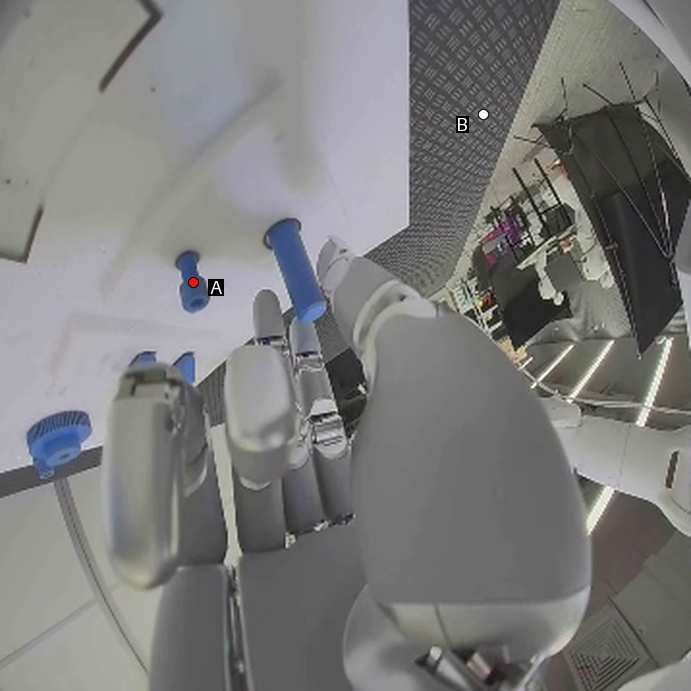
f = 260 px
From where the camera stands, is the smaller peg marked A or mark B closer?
The smaller peg marked A
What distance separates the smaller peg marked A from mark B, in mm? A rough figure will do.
186 millimeters
